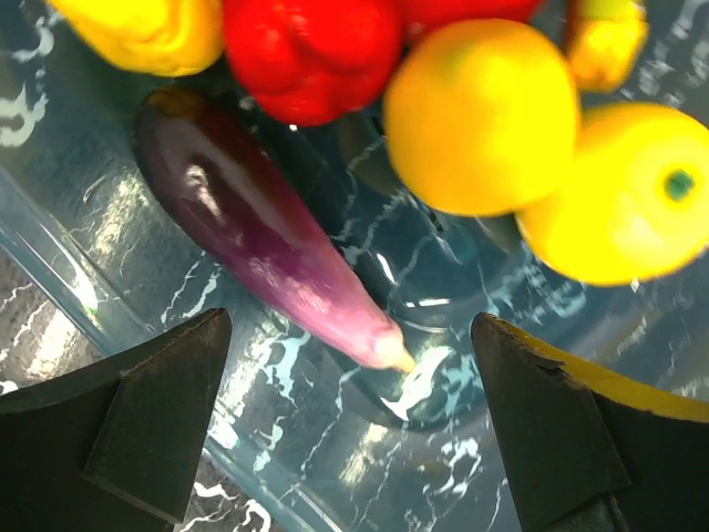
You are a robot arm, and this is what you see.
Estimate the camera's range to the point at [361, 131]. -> 20.6 cm
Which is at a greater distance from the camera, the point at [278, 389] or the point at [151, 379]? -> The point at [278, 389]
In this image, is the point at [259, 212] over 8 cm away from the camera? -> Yes
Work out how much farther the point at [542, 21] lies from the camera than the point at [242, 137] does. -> 4.3 cm
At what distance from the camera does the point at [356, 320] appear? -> 19.1 cm
